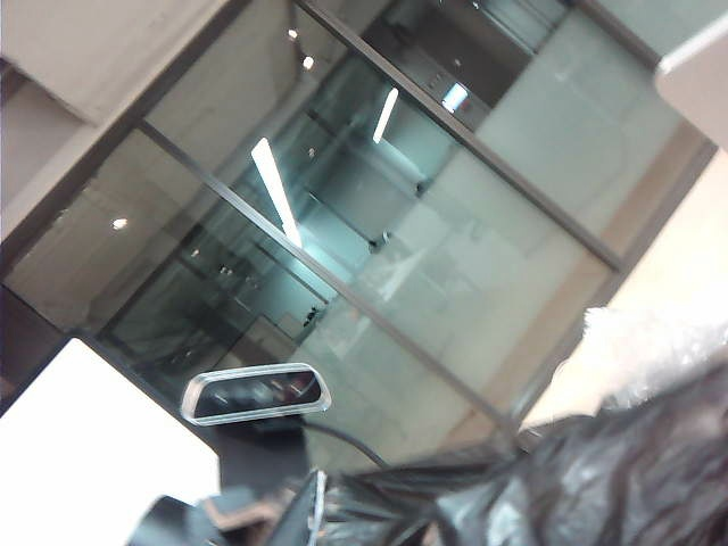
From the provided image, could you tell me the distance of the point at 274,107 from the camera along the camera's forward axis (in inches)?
130.14

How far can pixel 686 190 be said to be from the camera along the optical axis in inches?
114.90

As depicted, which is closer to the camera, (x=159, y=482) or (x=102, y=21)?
(x=159, y=482)

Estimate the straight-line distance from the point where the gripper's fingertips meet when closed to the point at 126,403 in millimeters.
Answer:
974

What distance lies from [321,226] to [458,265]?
2.892ft

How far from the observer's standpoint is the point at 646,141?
2932mm

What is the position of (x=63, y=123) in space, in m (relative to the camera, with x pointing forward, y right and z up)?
(2.534, -1.499, 0.722)

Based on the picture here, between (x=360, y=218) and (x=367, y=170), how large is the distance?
0.322m

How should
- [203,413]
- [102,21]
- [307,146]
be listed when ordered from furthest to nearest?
[307,146]
[102,21]
[203,413]

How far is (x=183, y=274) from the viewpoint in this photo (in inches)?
125.58

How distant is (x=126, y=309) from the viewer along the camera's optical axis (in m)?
3.137

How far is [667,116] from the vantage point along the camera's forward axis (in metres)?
2.940

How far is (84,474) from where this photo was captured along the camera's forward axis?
92.1 cm

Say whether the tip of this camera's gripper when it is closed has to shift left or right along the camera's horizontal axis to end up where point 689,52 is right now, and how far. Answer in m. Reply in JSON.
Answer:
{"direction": "right", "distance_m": 0.350}

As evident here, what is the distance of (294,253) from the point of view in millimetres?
2924

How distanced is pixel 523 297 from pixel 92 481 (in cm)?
236.7

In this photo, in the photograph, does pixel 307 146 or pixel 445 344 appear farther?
pixel 307 146

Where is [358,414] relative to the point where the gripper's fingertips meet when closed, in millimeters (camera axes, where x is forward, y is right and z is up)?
(2686, -54, -733)

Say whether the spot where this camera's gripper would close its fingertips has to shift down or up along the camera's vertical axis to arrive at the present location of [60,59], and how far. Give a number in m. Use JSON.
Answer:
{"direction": "up", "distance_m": 0.907}

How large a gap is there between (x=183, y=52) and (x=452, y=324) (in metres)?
1.987

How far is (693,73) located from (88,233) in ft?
9.951

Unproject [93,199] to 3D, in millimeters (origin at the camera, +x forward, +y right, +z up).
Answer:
(2804, -1492, 387)

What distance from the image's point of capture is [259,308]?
3.234m

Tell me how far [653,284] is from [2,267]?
3.253m

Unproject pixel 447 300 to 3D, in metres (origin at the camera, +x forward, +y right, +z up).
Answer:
(2.829, 0.422, -0.161)

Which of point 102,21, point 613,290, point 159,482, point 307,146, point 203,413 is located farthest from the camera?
point 307,146

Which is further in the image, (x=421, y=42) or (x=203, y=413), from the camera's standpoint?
(x=421, y=42)
